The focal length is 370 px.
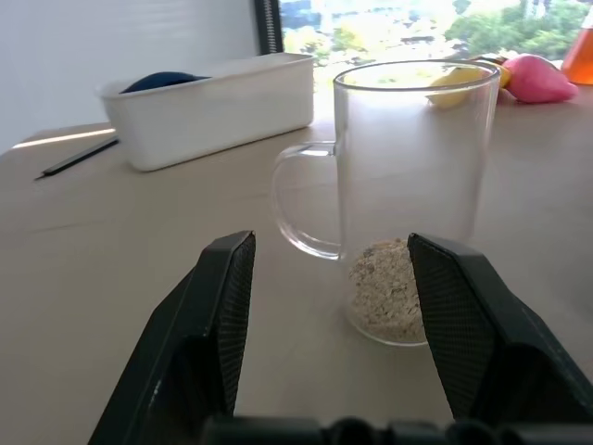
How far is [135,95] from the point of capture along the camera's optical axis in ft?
1.239

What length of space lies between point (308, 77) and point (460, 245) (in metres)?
0.441

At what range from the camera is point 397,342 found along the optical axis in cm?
17.1

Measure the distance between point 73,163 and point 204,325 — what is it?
1.716ft

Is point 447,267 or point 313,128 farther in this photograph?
point 313,128

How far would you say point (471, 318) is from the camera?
0.068 m

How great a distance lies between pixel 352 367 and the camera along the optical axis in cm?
16.5

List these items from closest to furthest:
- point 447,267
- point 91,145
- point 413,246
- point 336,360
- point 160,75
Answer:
1. point 447,267
2. point 413,246
3. point 336,360
4. point 160,75
5. point 91,145

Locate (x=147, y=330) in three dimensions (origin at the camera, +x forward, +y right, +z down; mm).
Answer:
(63, -26, 18)

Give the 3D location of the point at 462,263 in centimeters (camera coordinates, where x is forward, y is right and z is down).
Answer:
(7.5, 3.4, 0.8)

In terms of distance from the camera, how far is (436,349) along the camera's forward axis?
0.271ft

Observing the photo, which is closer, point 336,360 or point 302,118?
point 336,360

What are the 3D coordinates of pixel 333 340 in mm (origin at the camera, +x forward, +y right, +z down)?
(180, 18, 56)

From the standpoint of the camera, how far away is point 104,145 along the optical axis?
551mm

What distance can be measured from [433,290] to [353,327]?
0.346 ft

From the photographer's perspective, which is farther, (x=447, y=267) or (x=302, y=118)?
(x=302, y=118)

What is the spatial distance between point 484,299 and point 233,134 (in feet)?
1.422

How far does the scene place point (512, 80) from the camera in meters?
0.505

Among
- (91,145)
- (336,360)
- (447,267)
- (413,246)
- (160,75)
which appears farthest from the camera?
(91,145)

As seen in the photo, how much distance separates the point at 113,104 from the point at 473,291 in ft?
1.314

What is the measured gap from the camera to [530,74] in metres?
0.493

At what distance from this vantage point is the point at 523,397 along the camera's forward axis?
6.2 centimetres
